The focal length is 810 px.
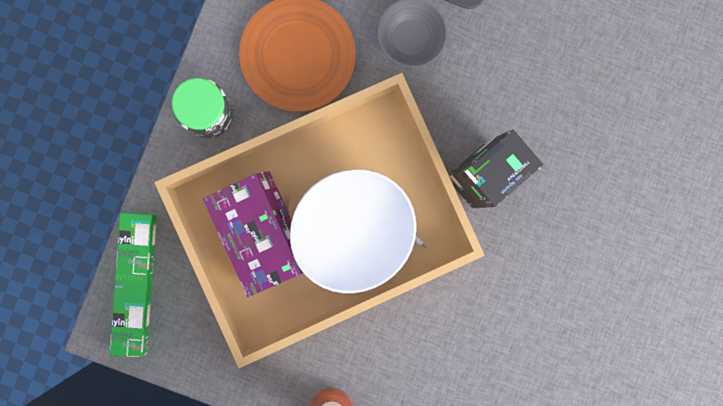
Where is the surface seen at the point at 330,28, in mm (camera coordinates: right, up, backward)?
(-49, 274, -1265)

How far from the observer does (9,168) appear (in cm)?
196.8

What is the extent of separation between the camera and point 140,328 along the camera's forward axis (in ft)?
3.976

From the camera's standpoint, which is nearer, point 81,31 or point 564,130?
point 564,130

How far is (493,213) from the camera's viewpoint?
4.215 feet

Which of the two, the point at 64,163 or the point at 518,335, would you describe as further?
the point at 64,163

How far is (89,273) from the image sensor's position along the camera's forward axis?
197.4cm

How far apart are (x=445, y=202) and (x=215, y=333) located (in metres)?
0.413

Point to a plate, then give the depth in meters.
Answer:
(297,54), 1.268 meters

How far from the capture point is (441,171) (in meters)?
1.206

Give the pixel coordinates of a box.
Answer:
(495, 170)

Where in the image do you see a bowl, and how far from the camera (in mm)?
(412, 33), 1279 mm

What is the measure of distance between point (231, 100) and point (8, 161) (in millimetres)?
963

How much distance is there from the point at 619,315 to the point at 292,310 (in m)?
0.522

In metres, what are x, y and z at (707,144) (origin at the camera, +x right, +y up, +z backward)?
(0.559, 0.095, -1.306)

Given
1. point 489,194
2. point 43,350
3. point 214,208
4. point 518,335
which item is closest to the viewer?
point 489,194

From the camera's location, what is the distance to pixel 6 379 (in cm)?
195.8

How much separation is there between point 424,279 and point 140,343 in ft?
1.431

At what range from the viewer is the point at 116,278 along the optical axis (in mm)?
1211

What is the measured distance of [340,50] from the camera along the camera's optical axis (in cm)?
126.5
